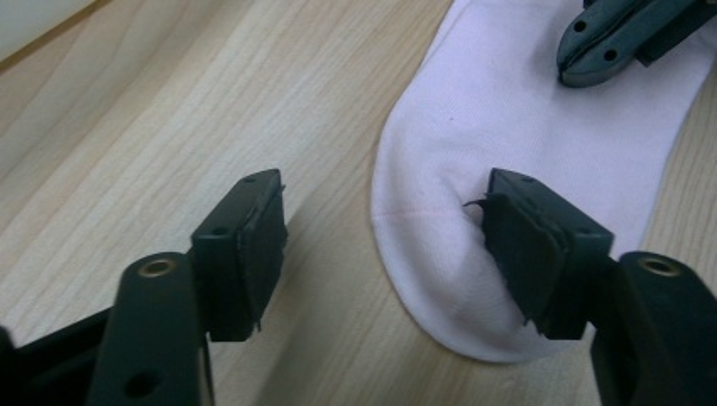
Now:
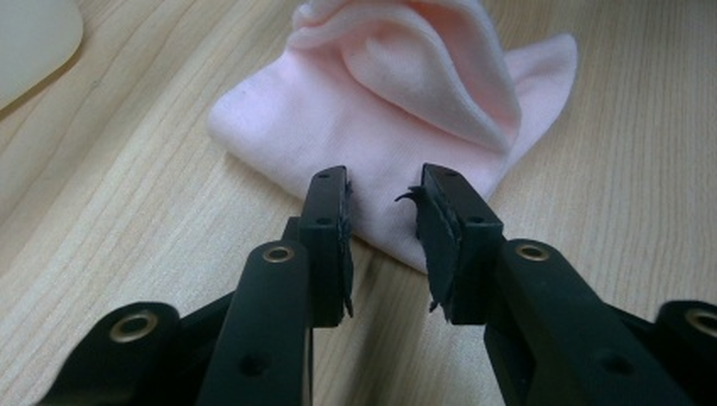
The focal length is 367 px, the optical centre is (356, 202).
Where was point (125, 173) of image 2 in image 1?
[244, 41]
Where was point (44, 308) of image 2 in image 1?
[180, 139]
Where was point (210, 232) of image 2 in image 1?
[320, 96]
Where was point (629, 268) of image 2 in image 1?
[703, 171]
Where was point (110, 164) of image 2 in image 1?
[230, 32]
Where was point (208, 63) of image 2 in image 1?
out of view
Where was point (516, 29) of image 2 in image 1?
out of view
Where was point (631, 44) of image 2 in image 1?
out of view
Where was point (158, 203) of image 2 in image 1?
[273, 68]
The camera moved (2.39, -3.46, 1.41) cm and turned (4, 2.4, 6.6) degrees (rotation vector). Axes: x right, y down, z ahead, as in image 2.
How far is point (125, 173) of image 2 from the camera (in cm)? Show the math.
Match in image 1: (244, 41)
Lens distortion: small
Corrected for the turn = (244, 41) rotated by (-4, -2.4, -6.6) degrees = (214, 83)
Parallax in y = 83 − 173 = -90 px
Pixels from centre = 83 − 202 = -119 px
Depth = (focal length × move down − pixels from centre × move ahead) / parallax = (367 × (-3.46) − (-119) × 1.41) / (-90) = (-1269.82 − (-167.79)) / (-90) = -1102.03 / (-90) = 12.2 cm
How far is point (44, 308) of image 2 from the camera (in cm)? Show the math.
Match in image 1: (180, 139)
Lens distortion: small
Corrected for the turn = (180, 139) rotated by (-4, -2.4, -6.6) degrees = (157, 186)
Parallax in y = 186 − 308 = -122 px
Pixels from centre = 186 − 202 = -16 px
Depth = (focal length × move down − pixels from centre × move ahead) / parallax = (367 × (-3.46) − (-16) × 1.41) / (-122) = (-1269.82 − (-22.56)) / (-122) = -1247.26 / (-122) = 10.2 cm
